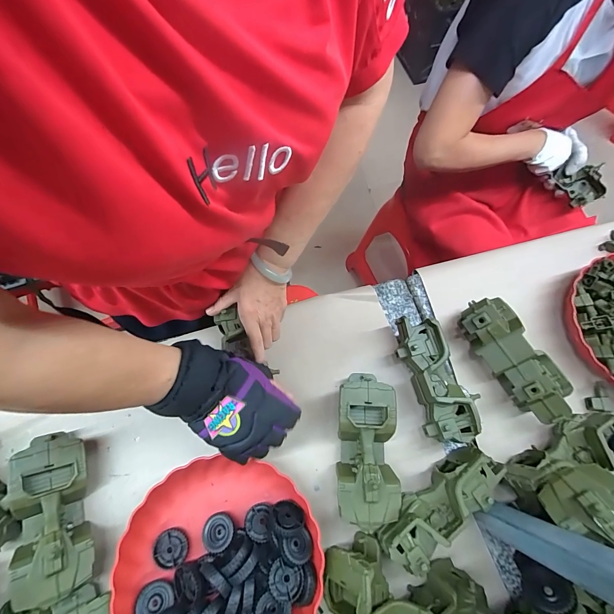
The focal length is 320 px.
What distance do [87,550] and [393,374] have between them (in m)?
0.465

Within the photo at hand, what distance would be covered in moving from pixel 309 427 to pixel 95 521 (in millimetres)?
316

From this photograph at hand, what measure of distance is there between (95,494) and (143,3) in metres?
0.552

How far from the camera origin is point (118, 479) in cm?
45.5

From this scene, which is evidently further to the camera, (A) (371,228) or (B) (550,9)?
(A) (371,228)

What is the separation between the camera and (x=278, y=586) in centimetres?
37.8

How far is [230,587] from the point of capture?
0.379m

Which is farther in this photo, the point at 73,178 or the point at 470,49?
the point at 470,49

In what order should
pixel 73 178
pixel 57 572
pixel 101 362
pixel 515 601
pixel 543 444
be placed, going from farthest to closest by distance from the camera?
1. pixel 543 444
2. pixel 515 601
3. pixel 57 572
4. pixel 101 362
5. pixel 73 178

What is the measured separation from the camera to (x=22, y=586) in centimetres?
35.3

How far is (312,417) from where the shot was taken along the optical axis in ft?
1.601

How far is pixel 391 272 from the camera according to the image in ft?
4.679

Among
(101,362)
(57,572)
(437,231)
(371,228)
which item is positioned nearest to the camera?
(101,362)

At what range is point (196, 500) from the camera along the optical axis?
1.452 ft

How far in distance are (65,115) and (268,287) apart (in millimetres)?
329

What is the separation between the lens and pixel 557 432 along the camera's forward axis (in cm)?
45.7

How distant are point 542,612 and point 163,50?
530 millimetres

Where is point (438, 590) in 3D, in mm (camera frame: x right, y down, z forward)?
(154, 331, 374)

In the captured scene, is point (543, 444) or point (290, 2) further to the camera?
point (543, 444)

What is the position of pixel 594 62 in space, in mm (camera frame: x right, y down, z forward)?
(516, -439, 573)

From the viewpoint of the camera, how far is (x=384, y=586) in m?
0.378

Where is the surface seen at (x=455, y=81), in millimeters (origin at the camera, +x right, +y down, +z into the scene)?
(243, -369, 523)

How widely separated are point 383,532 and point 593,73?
84.2 centimetres
